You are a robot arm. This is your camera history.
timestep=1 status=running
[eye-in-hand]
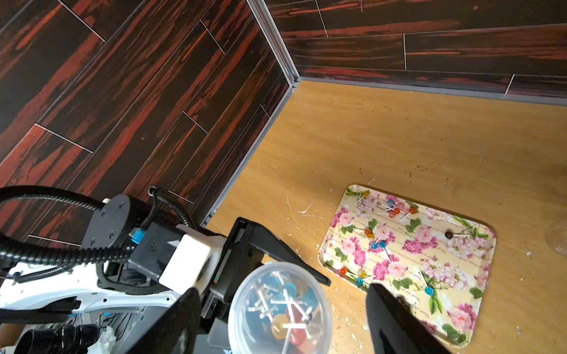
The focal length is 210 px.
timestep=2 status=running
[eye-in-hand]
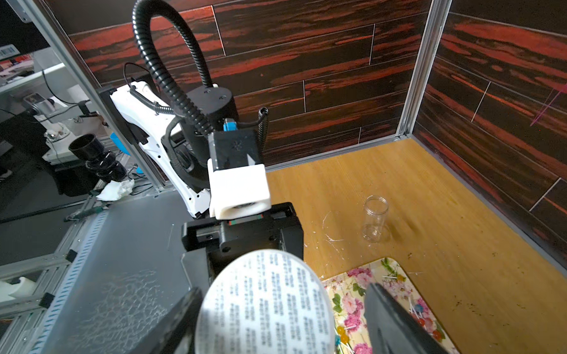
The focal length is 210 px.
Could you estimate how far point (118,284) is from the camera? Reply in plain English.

Approximately 57.7cm.

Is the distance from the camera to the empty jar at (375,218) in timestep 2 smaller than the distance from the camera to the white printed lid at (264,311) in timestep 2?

No

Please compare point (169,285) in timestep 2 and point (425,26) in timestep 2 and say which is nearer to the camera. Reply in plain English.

Point (169,285) in timestep 2.

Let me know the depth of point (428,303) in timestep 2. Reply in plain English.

Roughly 46.3cm.

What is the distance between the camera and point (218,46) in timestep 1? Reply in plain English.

It's roughly 67.9cm from the lens.

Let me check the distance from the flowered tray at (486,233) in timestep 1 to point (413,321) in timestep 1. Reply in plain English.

My estimate is 48.4cm.

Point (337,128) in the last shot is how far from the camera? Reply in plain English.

Looks like 85.1cm.

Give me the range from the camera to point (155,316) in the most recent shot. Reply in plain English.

Maybe 50.9cm.

